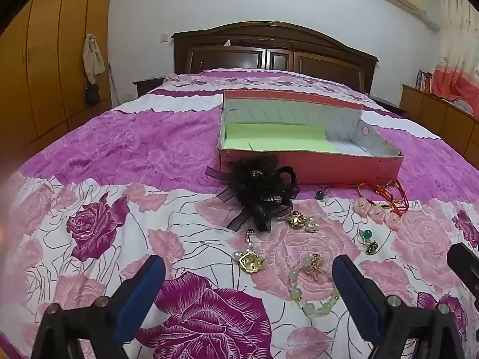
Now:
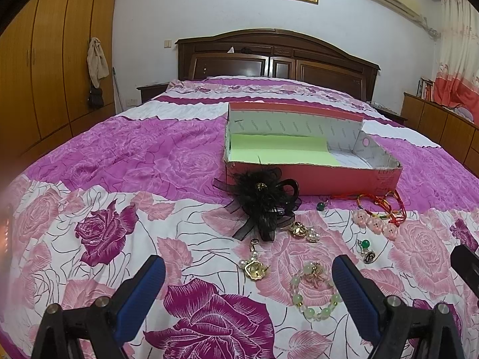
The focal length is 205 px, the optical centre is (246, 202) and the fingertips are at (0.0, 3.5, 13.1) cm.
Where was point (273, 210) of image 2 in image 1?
[269, 199]
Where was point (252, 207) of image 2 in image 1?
[248, 195]
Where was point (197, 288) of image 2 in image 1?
[188, 282]
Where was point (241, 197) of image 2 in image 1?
[236, 185]
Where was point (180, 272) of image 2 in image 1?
[171, 265]
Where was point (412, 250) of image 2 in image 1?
[415, 241]
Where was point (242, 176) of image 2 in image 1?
[237, 164]
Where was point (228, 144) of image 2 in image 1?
[223, 134]
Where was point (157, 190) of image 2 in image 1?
[149, 181]
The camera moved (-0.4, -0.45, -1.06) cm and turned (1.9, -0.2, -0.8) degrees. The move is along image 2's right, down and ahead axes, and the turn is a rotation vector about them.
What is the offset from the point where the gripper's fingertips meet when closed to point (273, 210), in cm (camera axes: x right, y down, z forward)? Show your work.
In image 1: (269, 199)
Lens distortion: small
With the camera's turn undone = (269, 199) rotated by (-1.9, 0.2, 0.8) degrees = (270, 206)
Disparity in y = 206 - 210 = -4 px, too small to triangulate
Estimated depth ≈ 20.8 cm
Right of the camera = (x - centre x) × depth / focal length = (273 - 246) × 20.8 / 205 = 2.7 cm
Down from the camera = (y - centre y) × depth / focal length = (210 - 202) × 20.8 / 205 = 0.8 cm
Offset = (right, down, depth) - fingertips = (2.7, 0.8, 20.8) - (0.0, 3.5, 13.1) = (2.7, -2.7, 7.7) cm
Between the fingers? no
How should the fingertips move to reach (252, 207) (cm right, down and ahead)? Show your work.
In image 1: (248, 195)
Lens distortion: small
With the camera's turn undone = (248, 195) rotated by (-1.9, 0.2, 0.8) degrees = (249, 202)
Disparity in y = 202 - 207 = -5 px, too small to triangulate
Estimated depth ≈ 20.4 cm
Right of the camera = (x - centre x) × depth / focal length = (252 - 246) × 20.4 / 205 = 0.6 cm
Down from the camera = (y - centre y) × depth / focal length = (207 - 202) × 20.4 / 205 = 0.5 cm
Offset = (right, down, depth) - fingertips = (0.6, 0.5, 20.4) - (0.0, 3.5, 13.1) = (0.6, -3.0, 7.3) cm
Between the fingers? no
